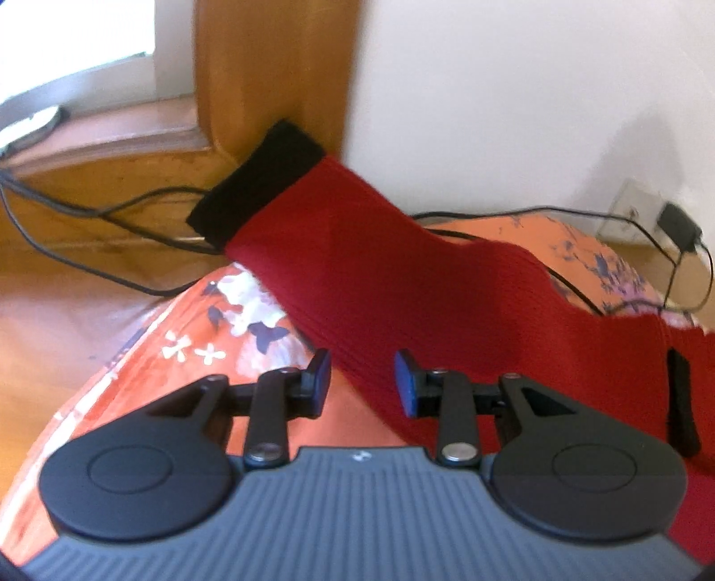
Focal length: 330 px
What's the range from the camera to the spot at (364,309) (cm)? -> 19.7 centimeters
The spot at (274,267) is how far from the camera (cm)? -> 21.3 centimeters
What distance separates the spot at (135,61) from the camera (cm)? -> 20.1 centimeters
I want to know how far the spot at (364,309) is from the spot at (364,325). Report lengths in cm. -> 1.0 centimeters
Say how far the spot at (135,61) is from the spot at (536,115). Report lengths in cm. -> 36.1 centimeters
